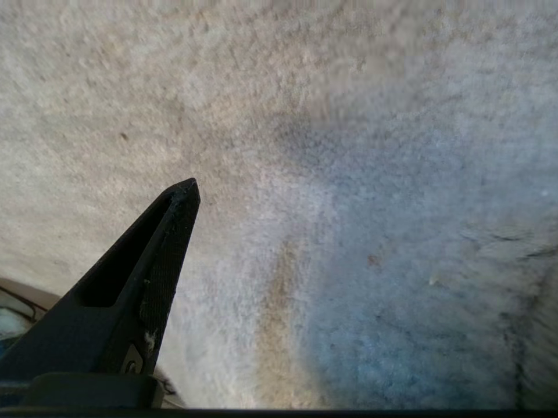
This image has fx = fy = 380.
1. depth from camera for pixel x=541, y=47
(in centimeters)
9.1 cm
2. Pixel x=211, y=280 vs pixel x=108, y=188: how much deeper into the scene is the first in centimeters?
5.4 cm
3. Next, the distance between pixel x=272, y=225 and pixel x=349, y=161. (in centimeters)
7.5 cm
4. Let me know the depth of pixel x=349, y=161. (in centimeters)
15.0 cm
